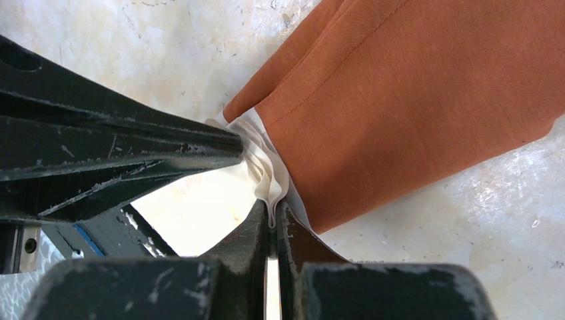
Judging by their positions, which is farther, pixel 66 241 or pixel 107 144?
pixel 66 241

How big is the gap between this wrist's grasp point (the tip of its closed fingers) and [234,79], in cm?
6.9

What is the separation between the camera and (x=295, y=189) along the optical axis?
0.138 meters

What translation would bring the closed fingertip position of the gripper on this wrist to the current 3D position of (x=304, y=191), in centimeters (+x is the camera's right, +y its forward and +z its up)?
(1.4, -1.3, 0.6)

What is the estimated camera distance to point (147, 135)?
102 mm

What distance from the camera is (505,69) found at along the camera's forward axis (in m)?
0.092

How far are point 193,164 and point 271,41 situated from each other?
0.070 metres

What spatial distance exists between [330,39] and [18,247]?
147mm

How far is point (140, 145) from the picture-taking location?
9.8 cm

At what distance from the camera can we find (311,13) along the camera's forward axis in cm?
11.9

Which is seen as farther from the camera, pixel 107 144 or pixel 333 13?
pixel 333 13

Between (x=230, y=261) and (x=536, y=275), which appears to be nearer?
(x=230, y=261)

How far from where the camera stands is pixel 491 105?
96 mm

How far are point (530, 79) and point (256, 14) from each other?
11.4 cm

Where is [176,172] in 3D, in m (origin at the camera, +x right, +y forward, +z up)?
(-0.047, 0.127, -0.005)

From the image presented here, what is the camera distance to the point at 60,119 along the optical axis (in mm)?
87

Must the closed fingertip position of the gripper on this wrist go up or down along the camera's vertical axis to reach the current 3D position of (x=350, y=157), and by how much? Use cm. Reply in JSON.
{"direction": "up", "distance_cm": 2.3}

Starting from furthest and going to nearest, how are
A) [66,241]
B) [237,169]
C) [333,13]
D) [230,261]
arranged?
[66,241] > [237,169] > [333,13] > [230,261]

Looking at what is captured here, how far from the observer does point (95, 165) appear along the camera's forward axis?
8.8 cm

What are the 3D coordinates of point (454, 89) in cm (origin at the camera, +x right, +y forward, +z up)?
(6.0, 10.0, 2.5)

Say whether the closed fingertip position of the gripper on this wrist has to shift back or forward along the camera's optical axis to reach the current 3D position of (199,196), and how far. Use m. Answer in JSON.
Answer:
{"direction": "forward", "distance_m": 0.038}

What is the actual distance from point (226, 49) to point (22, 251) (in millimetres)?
126

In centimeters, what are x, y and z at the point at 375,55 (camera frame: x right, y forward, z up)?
(3.6, 11.1, 4.1)

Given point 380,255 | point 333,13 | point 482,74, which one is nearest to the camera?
point 482,74

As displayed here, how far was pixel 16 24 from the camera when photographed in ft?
0.798

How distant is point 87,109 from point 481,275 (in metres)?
0.161

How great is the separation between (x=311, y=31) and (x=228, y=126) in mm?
61
